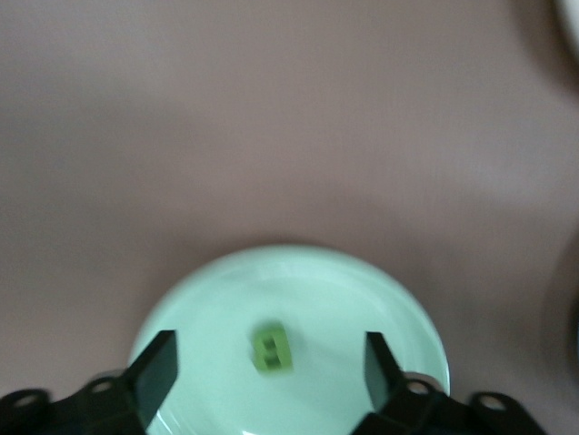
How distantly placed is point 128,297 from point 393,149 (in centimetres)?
19.4

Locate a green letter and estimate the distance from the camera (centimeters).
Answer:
[272, 349], 22.7 centimeters

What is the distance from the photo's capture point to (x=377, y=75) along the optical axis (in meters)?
0.207

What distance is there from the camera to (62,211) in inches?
8.71

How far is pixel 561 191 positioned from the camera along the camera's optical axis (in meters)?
0.219

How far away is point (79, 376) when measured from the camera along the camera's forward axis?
9.54 inches

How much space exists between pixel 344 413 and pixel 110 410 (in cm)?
19.2

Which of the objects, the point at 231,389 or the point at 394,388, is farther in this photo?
the point at 231,389

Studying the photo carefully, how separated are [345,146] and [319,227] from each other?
0.052 metres

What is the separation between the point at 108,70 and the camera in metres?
0.206

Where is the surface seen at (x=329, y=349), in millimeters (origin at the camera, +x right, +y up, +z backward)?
(27, -87, -233)

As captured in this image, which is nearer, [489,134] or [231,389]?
[489,134]

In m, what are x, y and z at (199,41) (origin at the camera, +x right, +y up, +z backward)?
(-0.052, 0.101, -0.203)

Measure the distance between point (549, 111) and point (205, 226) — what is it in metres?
0.222

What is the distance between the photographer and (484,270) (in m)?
0.229

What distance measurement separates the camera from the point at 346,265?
0.201 meters

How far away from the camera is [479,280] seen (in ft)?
0.754

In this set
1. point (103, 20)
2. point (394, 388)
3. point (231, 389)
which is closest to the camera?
point (394, 388)
